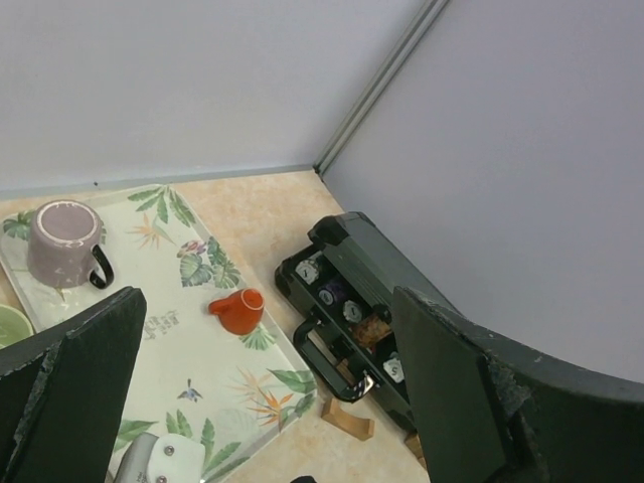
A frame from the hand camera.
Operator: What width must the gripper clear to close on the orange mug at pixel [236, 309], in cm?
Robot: Around 7.2 centimeters, I'd say.
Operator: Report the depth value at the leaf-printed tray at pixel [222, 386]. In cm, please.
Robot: I'd say 59.5 centimeters.
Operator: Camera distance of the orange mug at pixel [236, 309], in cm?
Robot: It's about 63.2 centimeters away.
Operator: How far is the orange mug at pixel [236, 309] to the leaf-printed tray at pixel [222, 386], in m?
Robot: Just about 0.109 meters.
